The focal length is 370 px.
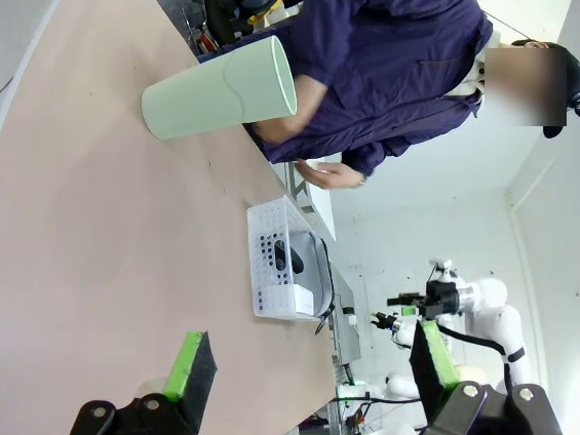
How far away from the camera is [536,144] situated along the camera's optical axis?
2.774 meters

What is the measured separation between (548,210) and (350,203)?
1933 millimetres

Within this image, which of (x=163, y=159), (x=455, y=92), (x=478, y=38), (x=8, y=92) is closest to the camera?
(x=8, y=92)

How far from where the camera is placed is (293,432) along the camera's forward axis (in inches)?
39.92

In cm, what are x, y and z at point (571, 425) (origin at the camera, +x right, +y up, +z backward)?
(227.2, -165.6, -201.1)

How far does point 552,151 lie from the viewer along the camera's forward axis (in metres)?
2.535

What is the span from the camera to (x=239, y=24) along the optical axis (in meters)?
2.084

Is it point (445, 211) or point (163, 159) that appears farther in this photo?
point (445, 211)

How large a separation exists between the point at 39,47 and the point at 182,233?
10.39 inches

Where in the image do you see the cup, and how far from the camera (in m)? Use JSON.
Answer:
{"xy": [224, 87], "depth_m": 0.352}

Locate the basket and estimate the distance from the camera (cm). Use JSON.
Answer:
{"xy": [265, 268], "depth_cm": 61.8}

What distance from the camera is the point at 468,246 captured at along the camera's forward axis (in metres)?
3.343

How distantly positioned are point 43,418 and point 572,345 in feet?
10.731

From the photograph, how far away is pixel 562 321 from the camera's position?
94.83 inches

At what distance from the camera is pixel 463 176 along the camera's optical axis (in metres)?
3.276

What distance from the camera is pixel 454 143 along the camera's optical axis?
9.609ft

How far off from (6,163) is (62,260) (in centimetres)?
8.4

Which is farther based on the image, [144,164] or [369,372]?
[369,372]

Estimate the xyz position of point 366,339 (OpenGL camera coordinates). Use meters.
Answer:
(0.709, -1.113, -3.240)
